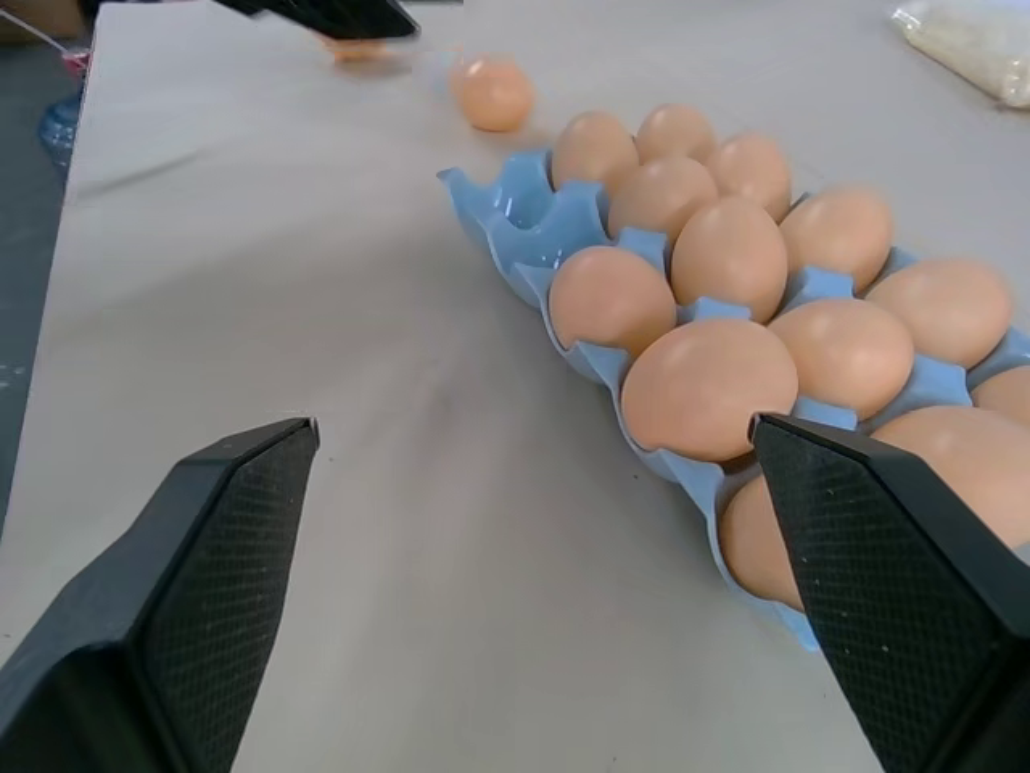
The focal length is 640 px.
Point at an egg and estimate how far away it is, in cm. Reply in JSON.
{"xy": [696, 387], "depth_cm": 18.4}
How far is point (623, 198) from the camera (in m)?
0.223
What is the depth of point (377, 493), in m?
0.201
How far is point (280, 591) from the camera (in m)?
0.088
